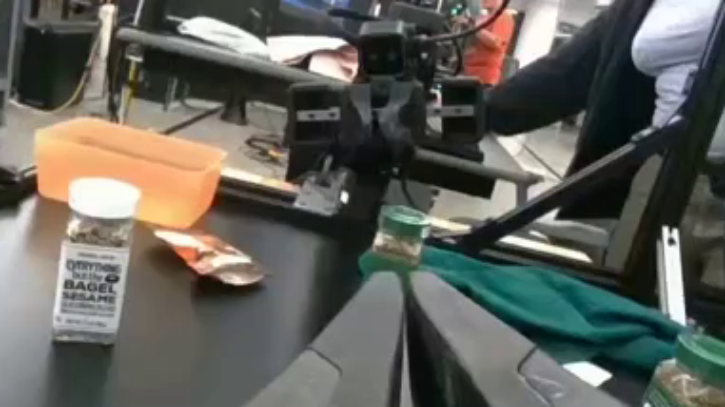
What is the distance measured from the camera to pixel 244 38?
123.0cm

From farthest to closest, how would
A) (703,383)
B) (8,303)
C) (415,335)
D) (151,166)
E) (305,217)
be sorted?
(305,217) > (151,166) > (8,303) > (703,383) > (415,335)

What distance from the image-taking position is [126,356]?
1.396 ft

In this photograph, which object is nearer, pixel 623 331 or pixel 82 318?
pixel 82 318

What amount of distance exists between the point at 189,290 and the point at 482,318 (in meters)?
0.490

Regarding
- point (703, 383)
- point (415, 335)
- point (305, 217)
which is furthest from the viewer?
point (305, 217)

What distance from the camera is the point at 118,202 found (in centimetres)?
40.5

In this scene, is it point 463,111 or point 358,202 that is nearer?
point 463,111

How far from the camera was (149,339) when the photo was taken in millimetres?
452

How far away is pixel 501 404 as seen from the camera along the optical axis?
0.062m

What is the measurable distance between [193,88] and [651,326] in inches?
34.25

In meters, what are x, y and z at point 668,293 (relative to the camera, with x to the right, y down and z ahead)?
(0.351, 0.103, 0.715)

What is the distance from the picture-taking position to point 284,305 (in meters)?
0.554

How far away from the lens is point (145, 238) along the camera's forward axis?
618 mm

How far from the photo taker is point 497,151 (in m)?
1.211

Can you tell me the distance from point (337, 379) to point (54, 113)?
4648 millimetres

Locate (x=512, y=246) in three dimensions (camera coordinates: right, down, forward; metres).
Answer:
(0.197, 0.056, 0.817)

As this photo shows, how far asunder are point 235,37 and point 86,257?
914 millimetres

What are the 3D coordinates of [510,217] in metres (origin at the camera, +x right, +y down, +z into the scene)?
(0.184, 0.017, 0.772)

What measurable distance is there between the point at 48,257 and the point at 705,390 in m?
0.514

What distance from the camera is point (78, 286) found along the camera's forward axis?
410mm

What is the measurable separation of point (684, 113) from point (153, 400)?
65.7 cm

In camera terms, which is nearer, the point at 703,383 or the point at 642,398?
the point at 703,383
